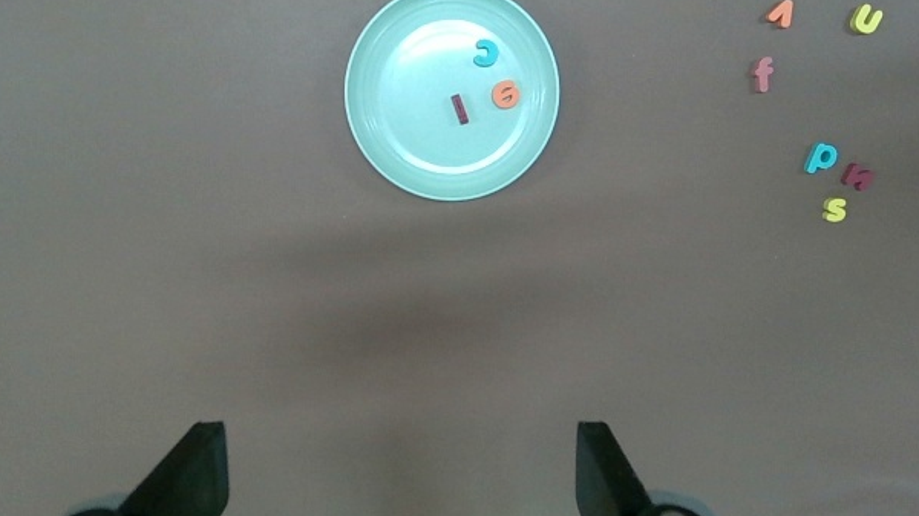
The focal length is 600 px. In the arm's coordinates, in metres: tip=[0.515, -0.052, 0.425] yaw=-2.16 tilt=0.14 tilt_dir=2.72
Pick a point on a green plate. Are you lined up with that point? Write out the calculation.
Green plate: pixel (428, 123)
Where the gripper would land: (419, 175)
Gap right in the image ≈ 0.010 m
Gap up in the image ≈ 0.050 m
Image right, in the arm's axes = (cos(yaw), sin(yaw)) = (cos(-2.16), sin(-2.16)) = (-0.556, -0.831)
Image up, in the arm's axes = (-sin(yaw), cos(yaw)) = (0.831, -0.556)
Move = gap right · image right + gap up · image up = 0.010 · (-0.556, -0.831) + 0.050 · (0.831, -0.556) = (0.036, -0.036) m
Target = tip + move = (0.515, -0.052) + (0.036, -0.036) = (0.551, -0.088) m
Length of the move = √(0.036² + (-0.036)²) = 0.051 m
Lined up (within 0.02 m)? 0.051 ≥ 0.02, so no
